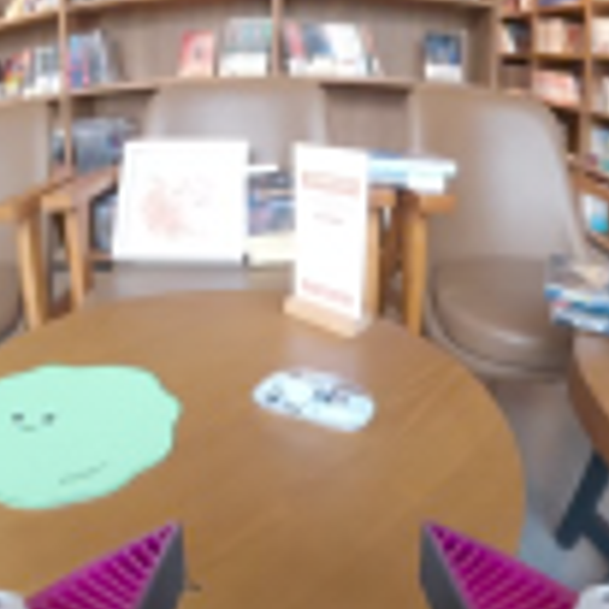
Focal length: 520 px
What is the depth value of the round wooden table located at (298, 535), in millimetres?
351 mm.
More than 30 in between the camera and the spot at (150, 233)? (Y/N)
Y.
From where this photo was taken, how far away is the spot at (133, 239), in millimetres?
1118 mm.
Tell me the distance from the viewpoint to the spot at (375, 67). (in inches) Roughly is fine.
75 in.
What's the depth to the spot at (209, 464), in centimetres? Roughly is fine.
42 cm.
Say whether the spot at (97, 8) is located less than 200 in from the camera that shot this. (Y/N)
Y.
